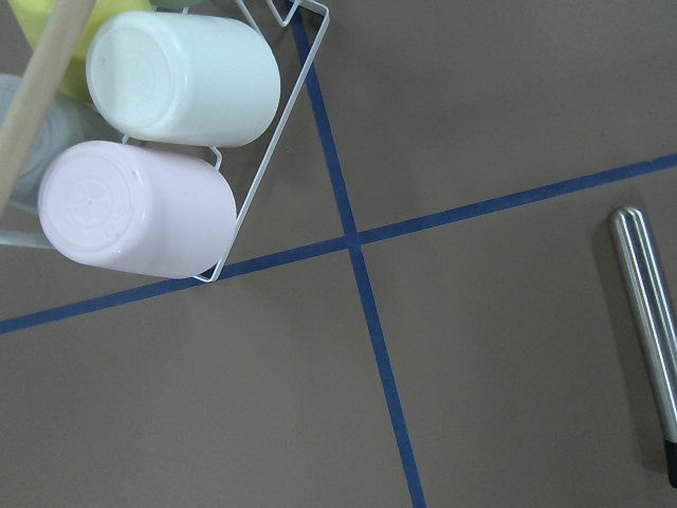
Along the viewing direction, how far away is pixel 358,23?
The range from the camera to pixel 358,23 is 38.2 cm.

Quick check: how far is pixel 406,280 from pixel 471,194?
The Euclidean distance from pixel 406,280 to pixel 471,194 measures 8.3 cm.

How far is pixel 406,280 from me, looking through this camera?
From the viewpoint of this photo, pixel 406,280 is 37.8 cm away.

